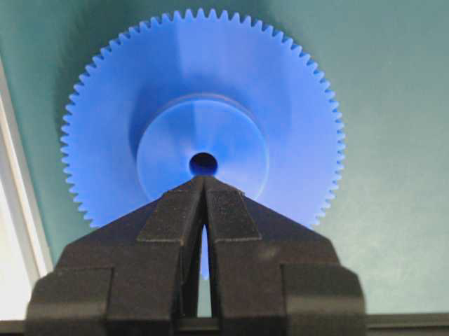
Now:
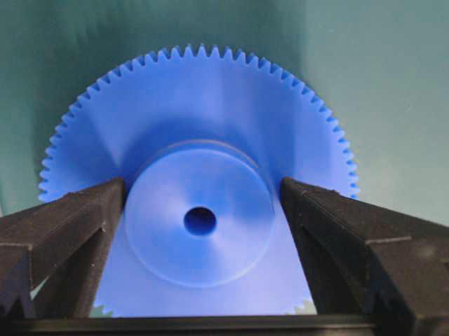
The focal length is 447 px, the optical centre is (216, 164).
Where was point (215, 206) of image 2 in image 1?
[216, 151]
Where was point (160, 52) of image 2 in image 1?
[163, 14]
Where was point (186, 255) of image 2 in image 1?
hidden
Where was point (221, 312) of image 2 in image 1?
hidden
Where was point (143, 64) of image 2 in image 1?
[149, 27]
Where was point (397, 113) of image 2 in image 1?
[379, 67]
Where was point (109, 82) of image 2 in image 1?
[119, 43]
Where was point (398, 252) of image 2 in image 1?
on the gripper
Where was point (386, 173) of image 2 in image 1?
[371, 123]
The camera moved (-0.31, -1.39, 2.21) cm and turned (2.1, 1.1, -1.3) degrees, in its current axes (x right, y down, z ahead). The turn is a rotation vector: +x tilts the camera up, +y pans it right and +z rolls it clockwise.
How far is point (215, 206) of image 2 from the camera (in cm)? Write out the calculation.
Same point in image 1: (216, 151)
Lens distortion: small
Without the rotation = (216, 151) rotated by (-2.1, -1.1, 1.3) degrees = (208, 167)
Shift in y = 167 - 206 = -39 px
Pixels from centre = 167 - 164 = 3 px
Depth = (focal length * move down - pixels from centre * move ahead) / shift = (447 * (-1.39) - 3 * 2.21) / (-39) = (-621.33 - 6.63) / (-39) = -627.96 / (-39) = 16.1 cm
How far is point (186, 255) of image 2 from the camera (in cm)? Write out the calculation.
Same point in image 1: hidden, so can't triangulate
Estimated depth: about 17.2 cm
